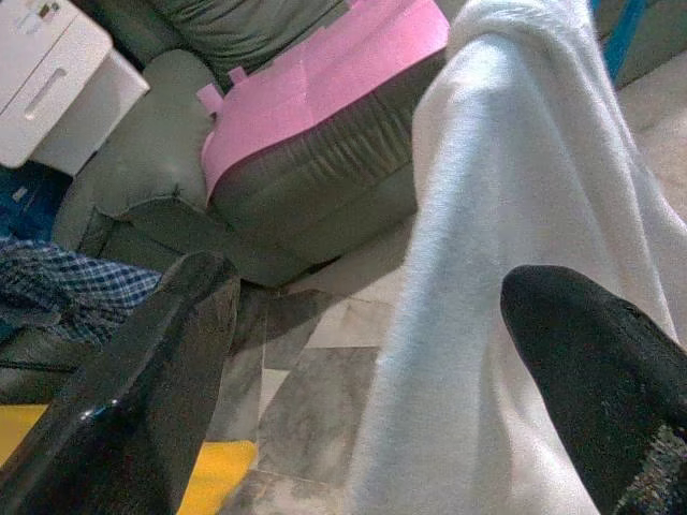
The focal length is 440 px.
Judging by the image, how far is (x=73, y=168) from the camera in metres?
0.970

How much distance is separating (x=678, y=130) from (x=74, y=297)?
1087 mm

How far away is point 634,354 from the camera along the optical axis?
0.064m

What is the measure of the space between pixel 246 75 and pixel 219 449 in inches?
31.32

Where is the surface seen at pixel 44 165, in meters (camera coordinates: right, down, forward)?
(-0.711, -0.218, 1.018)

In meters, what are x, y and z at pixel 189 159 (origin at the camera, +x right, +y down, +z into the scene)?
(-0.307, -0.194, 0.854)

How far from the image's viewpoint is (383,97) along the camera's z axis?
720mm

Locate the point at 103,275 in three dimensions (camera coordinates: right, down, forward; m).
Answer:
(-0.343, 0.025, 0.613)

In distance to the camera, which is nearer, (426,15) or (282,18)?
(426,15)

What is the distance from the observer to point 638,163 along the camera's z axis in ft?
0.427

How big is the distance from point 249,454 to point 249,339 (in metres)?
0.353

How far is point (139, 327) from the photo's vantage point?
6.7cm

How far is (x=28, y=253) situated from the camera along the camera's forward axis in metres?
0.577

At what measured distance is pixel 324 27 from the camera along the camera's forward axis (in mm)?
960

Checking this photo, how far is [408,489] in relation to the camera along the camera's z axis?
87 millimetres

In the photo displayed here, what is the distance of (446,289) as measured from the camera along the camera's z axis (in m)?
0.096

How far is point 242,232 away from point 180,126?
26.4cm

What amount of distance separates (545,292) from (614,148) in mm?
62

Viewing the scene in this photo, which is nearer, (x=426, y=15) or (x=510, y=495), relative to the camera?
(x=510, y=495)

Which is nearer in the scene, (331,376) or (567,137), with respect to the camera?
(567,137)

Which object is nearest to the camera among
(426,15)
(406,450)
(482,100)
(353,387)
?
(406,450)

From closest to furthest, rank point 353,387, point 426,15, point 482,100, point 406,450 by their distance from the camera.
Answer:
point 406,450 → point 482,100 → point 426,15 → point 353,387

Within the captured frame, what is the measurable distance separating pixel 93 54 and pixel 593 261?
3.368 feet
